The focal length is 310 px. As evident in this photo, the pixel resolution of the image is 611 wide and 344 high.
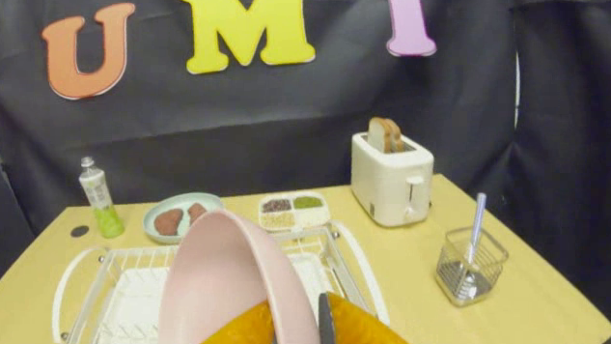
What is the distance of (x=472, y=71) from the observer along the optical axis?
85.7 centimetres

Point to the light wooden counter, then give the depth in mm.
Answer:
(529,320), 320 mm

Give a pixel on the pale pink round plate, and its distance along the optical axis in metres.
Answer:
[234,301], 0.211 metres

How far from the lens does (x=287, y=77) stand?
804mm

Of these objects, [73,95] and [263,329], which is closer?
[263,329]

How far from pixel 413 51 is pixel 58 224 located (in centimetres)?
118.5

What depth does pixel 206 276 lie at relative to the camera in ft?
0.74

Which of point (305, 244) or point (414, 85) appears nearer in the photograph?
point (305, 244)

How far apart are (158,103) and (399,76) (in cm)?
68.7

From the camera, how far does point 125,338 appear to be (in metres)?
0.33

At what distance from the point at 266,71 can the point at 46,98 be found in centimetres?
69.6

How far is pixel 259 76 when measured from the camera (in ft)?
2.60

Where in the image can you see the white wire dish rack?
(114, 301)

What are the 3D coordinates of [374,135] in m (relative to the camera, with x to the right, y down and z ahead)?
(0.154, -0.093, 0.684)

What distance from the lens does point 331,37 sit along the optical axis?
0.78 meters

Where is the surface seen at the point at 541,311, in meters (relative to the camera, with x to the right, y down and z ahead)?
(0.369, 0.250, 0.328)

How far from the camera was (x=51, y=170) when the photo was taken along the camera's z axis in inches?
29.43

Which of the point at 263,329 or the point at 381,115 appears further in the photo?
the point at 381,115

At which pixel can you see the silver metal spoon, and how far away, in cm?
[475,228], 41.1 cm

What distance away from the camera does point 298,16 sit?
0.75 metres

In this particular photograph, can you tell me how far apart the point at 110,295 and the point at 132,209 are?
0.41 m
